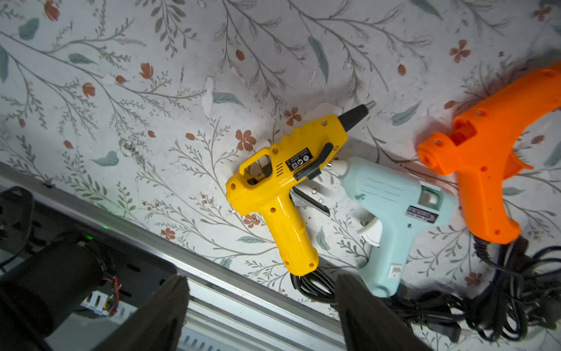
Q: If the glue gun trigger at <302, 200> were exchanged with the orange glue gun at <474, 152>, would the glue gun trigger at <302, 200> have to travel leftward in the camera's view?
A: No
Q: A hand sweeping in sideways from the right side of the frame would come level with which one first, the yellow glue gun at <267, 195> or the orange glue gun at <474, 152>?
A: The orange glue gun
